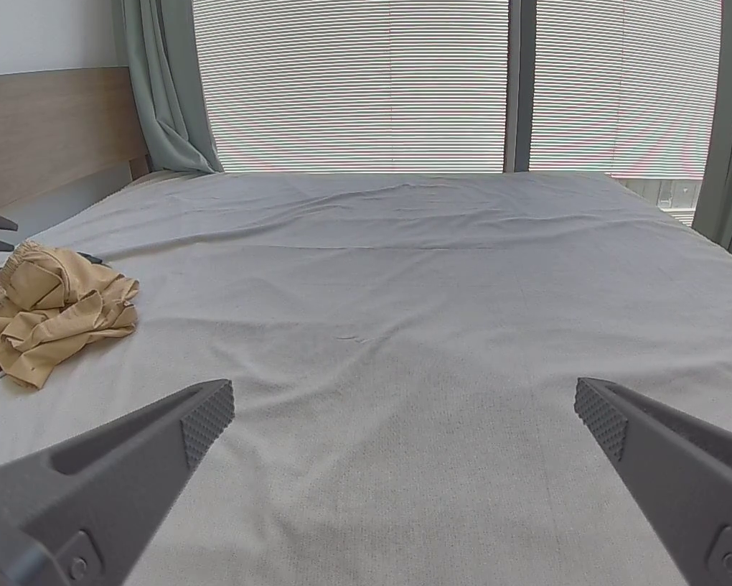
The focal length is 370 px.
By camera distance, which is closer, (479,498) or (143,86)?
(479,498)

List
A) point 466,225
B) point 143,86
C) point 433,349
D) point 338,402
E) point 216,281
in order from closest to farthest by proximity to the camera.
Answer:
point 338,402 → point 433,349 → point 216,281 → point 466,225 → point 143,86

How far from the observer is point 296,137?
1449 millimetres

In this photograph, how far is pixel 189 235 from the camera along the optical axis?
892mm

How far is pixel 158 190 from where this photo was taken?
1258 mm

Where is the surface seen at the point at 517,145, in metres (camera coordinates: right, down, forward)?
(0.596, -0.560, 1.296)

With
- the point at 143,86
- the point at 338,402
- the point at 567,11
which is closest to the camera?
the point at 338,402

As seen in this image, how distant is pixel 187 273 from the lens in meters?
0.747

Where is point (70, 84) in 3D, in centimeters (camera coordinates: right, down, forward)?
(-108.3, -65.7, 99.2)

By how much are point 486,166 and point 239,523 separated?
150.9 centimetres

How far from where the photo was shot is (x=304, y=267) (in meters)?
0.758

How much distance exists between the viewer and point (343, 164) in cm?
150.3

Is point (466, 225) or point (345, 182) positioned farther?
point (345, 182)

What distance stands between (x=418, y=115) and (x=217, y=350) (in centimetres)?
122.8

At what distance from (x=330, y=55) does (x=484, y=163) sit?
79.1cm

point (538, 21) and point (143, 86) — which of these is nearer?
point (538, 21)

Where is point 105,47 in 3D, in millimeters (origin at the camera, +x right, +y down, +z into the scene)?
(-1139, -944, 1164)

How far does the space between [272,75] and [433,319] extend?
4.145 feet

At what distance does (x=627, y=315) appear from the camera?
538 mm

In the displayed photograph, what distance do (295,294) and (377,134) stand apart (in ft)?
3.301

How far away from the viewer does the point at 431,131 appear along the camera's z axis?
1410 mm

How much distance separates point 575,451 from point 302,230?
751 millimetres

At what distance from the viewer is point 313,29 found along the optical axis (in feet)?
3.992
